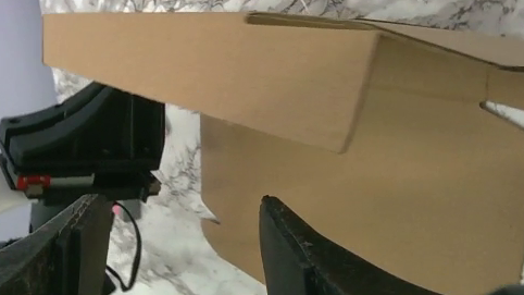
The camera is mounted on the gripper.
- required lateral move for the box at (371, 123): Right
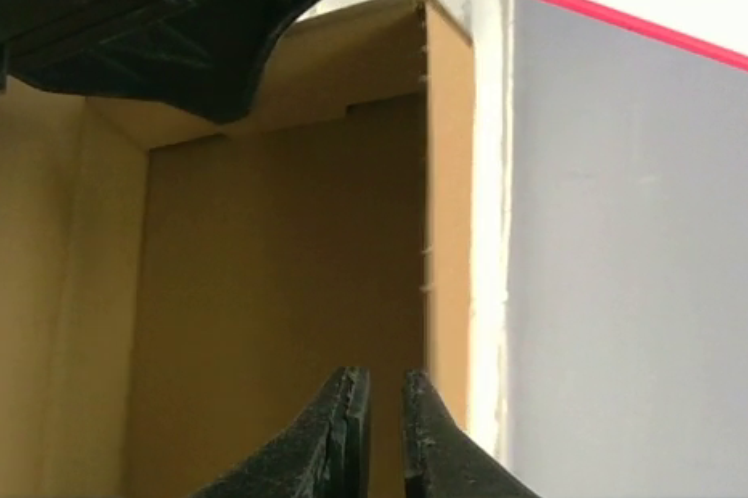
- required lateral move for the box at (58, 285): Left
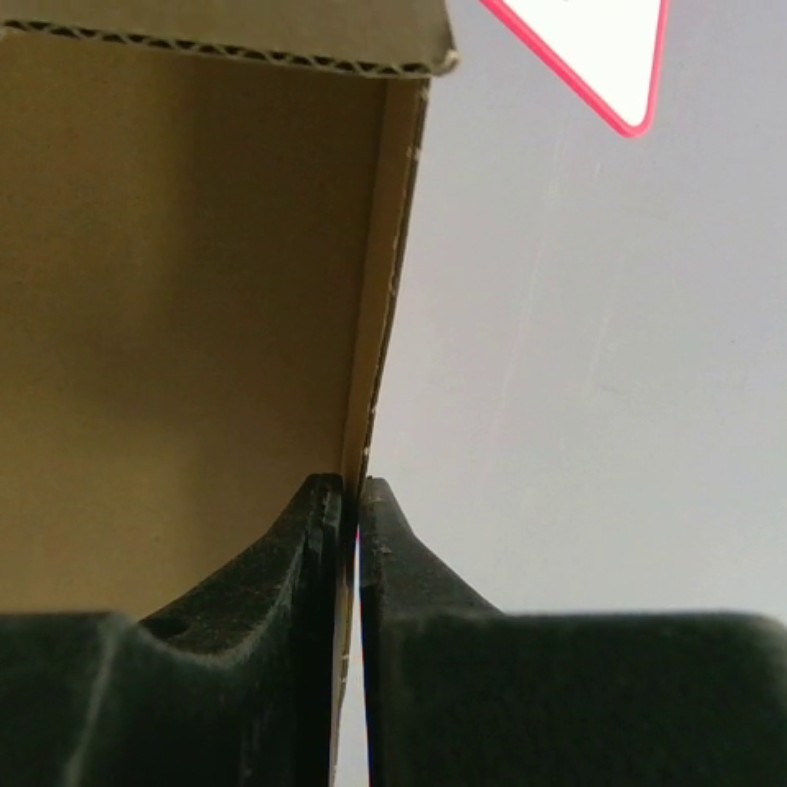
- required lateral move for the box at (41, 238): Left
